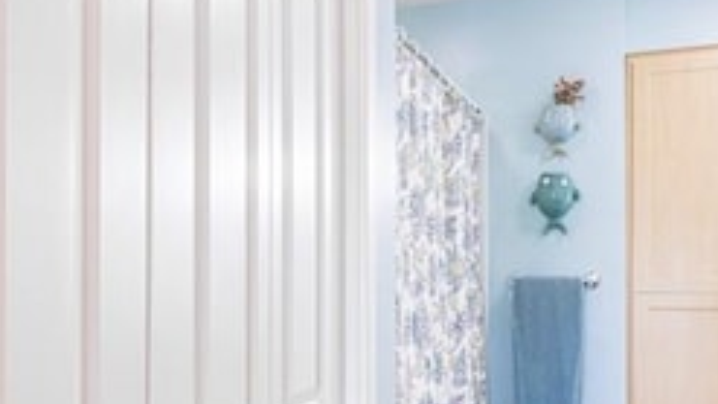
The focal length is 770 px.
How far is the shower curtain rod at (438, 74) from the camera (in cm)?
245.3
